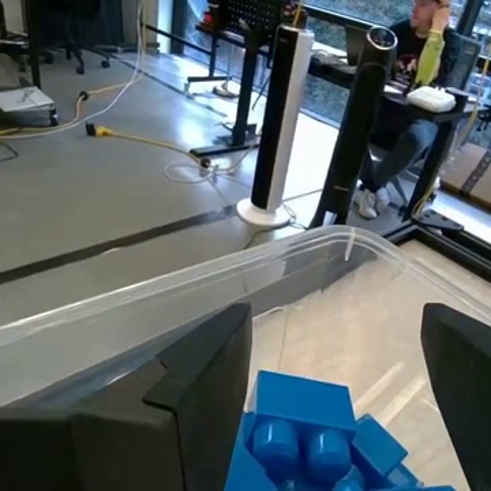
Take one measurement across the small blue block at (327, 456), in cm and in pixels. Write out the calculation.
Physical size ≈ 2.5 cm
Edges: (307, 459), (349, 454)
Size in the image = sqrt((349 - 307)^2 + (459 - 454)^2) = 42 px
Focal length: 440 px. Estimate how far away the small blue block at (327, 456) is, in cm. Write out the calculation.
Distance = focal length * physical size / size in the image = 440 * 2.5 / 42 = 26.2 cm
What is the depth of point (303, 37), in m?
1.875
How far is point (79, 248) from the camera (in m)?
1.835
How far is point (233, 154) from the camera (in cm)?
296.6
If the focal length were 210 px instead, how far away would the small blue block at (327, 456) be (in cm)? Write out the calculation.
Distance = focal length * physical size / size in the image = 210 * 2.5 / 42 = 12.5 cm
